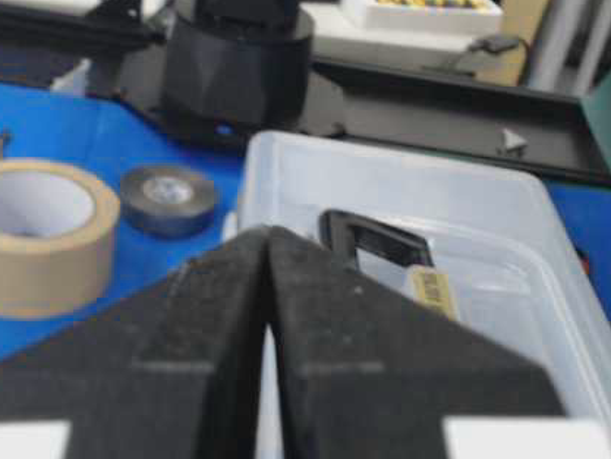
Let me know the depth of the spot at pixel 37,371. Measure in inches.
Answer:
3.4 inches
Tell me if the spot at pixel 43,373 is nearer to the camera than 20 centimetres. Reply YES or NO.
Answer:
YES
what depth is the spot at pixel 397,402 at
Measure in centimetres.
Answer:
8.2 centimetres
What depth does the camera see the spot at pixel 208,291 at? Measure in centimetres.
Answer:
11.6 centimetres
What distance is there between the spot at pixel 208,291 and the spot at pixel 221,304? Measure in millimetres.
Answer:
5 millimetres
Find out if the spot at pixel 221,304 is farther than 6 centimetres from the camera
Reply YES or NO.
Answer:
YES
